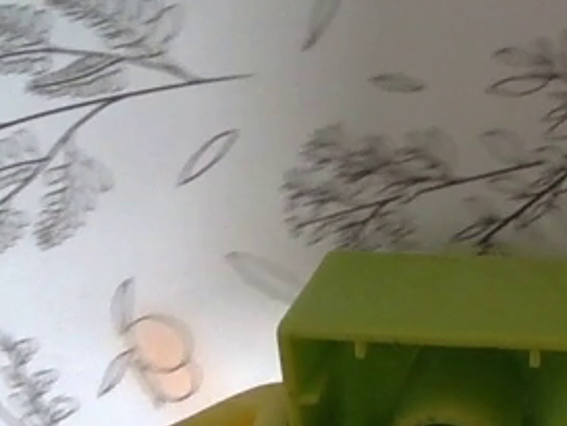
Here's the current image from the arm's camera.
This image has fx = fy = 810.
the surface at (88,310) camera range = 5.0 inches.
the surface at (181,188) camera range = 4.5 inches.
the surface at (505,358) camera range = 3.5 inches.
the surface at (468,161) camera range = 3.8 inches.
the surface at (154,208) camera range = 4.6 inches.
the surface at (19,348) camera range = 5.3 inches.
